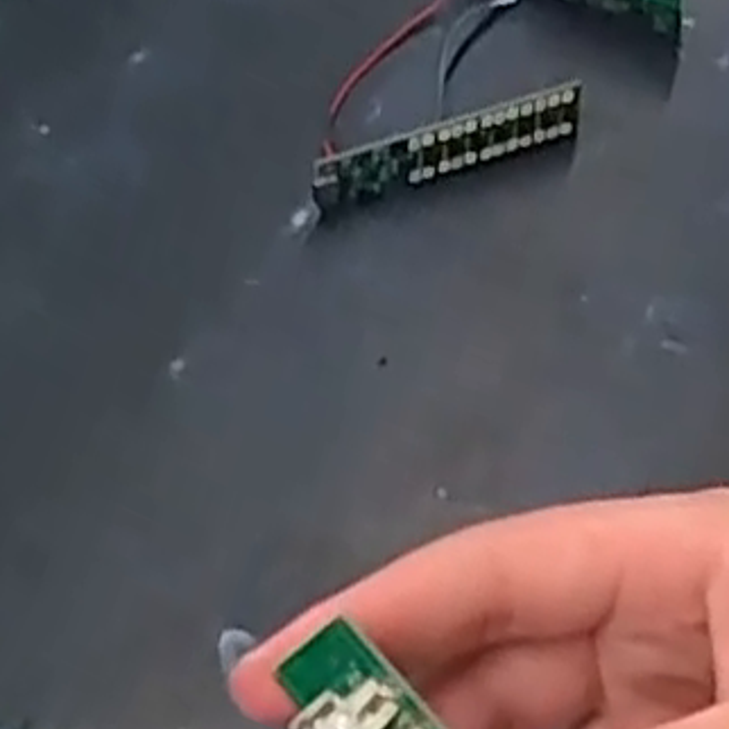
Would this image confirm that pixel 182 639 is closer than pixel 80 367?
Yes

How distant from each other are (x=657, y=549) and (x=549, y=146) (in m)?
0.219

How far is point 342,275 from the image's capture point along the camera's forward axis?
0.393 m

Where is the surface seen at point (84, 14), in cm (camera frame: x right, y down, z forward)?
(-8.9, -11.1, 47.5)

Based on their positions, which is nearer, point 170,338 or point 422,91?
point 170,338

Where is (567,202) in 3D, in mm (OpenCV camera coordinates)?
(56, -45, 413)

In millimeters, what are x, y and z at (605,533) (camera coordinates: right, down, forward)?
(37, 26, 231)

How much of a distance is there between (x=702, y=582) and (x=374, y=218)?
201mm

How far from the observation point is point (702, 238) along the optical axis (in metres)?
0.398

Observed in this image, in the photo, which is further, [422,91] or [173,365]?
[422,91]

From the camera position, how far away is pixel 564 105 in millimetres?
422

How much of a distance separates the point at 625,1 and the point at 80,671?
0.266 m

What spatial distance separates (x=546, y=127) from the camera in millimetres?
427

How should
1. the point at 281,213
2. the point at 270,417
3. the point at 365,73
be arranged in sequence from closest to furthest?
1. the point at 270,417
2. the point at 281,213
3. the point at 365,73

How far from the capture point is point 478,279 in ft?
1.283

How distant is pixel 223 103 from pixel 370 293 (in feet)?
0.295

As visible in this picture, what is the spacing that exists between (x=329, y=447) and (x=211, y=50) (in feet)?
0.542

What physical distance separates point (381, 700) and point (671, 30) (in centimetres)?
30.0

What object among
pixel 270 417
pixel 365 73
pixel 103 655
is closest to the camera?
pixel 103 655

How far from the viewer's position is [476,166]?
0.421 metres

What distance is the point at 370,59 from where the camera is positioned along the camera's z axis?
0.451m

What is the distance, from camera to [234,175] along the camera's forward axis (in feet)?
1.383

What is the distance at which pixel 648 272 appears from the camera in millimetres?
389
